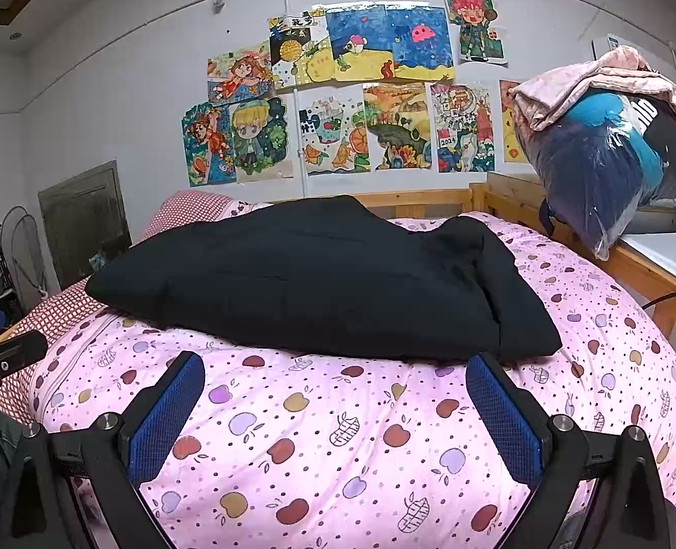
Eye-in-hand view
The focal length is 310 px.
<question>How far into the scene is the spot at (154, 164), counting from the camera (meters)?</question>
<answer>It's roughly 1.295m from the lens.</answer>
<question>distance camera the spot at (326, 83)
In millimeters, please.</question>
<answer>Looks like 1104mm.</answer>
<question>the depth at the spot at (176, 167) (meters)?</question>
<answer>Depth: 1.291m.</answer>
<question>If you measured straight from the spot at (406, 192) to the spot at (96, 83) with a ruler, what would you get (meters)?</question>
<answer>It's about 1.797m.</answer>
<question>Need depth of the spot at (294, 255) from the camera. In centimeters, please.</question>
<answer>Its depth is about 29.0cm.</answer>
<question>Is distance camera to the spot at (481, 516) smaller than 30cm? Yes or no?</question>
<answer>Yes.</answer>
